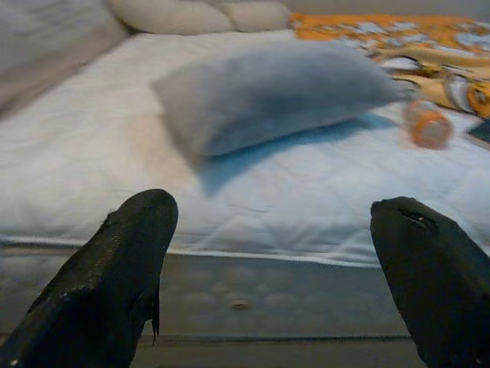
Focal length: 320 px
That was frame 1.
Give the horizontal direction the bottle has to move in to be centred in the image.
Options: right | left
left

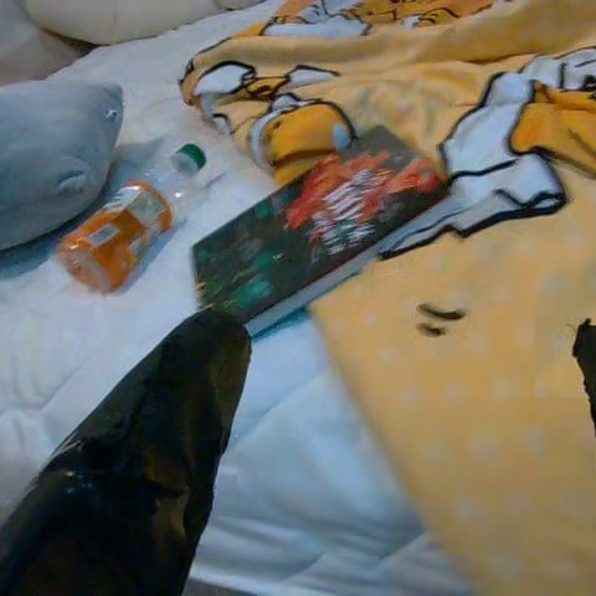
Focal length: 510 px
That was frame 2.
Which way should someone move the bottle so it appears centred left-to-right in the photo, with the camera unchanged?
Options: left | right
right

